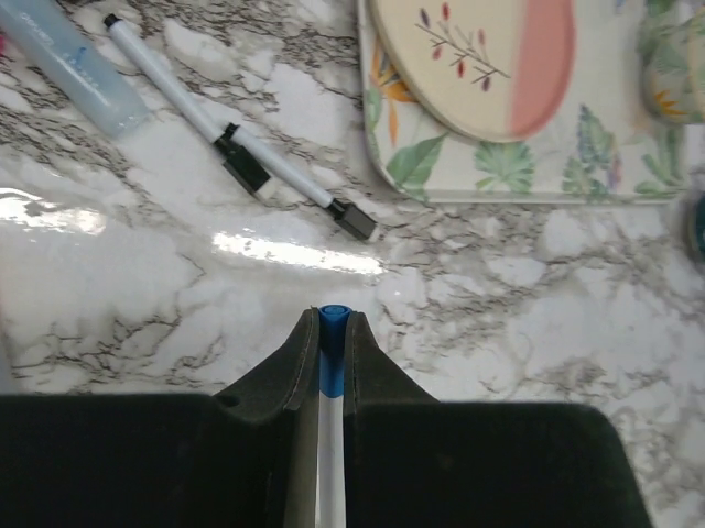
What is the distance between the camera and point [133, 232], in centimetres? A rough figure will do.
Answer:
I'd say 21 centimetres.
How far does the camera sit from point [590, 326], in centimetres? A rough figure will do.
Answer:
About 42 centimetres from the camera.
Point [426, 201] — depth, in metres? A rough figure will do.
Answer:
About 0.28 metres from the camera.
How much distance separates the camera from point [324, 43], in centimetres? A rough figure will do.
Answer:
The depth is 27 centimetres.
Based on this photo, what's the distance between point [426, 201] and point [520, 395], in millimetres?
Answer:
Best guess: 194 millimetres.
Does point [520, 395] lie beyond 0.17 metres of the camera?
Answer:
yes
